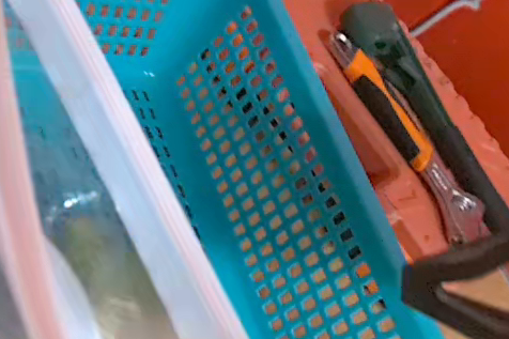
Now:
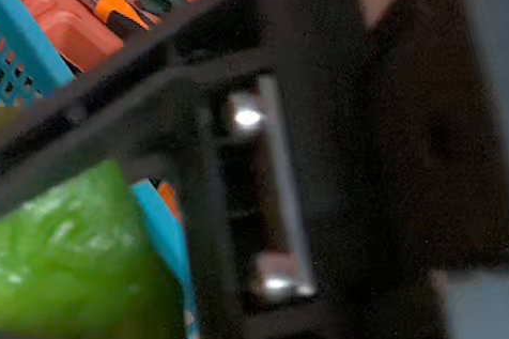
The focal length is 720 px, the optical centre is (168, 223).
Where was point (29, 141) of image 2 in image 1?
moved
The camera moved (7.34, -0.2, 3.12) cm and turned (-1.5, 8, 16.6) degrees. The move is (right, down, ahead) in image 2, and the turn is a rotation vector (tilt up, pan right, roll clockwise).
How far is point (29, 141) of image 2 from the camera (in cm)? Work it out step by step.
Match in image 1: it moved, so can't triangulate
Depth by eye ≈ 11.2 cm
